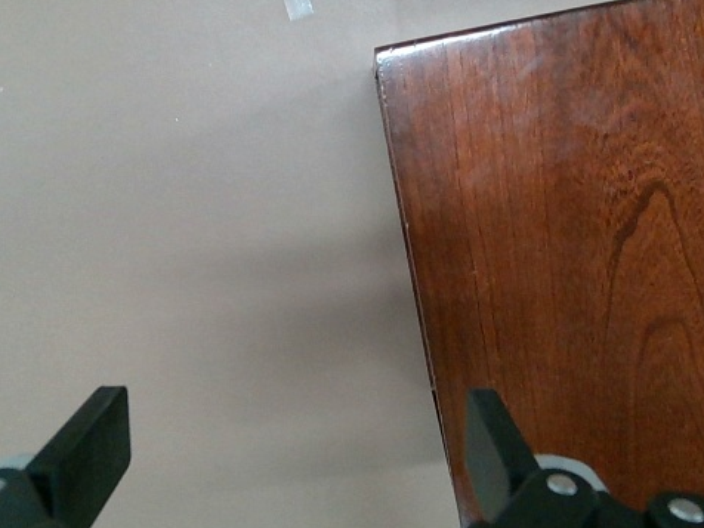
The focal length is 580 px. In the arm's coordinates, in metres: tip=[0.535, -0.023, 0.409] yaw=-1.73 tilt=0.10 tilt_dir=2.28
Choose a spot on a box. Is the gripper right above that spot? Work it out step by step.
Box: pixel (610, 255)
Spot straight below the gripper: (351, 179)
Gap right in the image ≈ 0.171 m
Gap up in the image ≈ -0.018 m
Image right, in the arm's axes = (cos(yaw), sin(yaw)) = (cos(-1.73), sin(-1.73)) = (-0.159, -0.987)
Image up, in the arm's axes = (-sin(yaw), cos(yaw)) = (0.987, -0.159)
Move = gap right × image right + gap up × image up = 0.171 × (-0.159, -0.987) + (-0.018) × (0.987, -0.159) = (-0.045, -0.166) m
New position = tip + move = (0.535, -0.023) + (-0.045, -0.166) = (0.490, -0.189) m
Distance to move = √((-0.045)² + (-0.166)²) = 0.172 m
Lined up (within 0.02 m)? 0.172 ≥ 0.02, so no
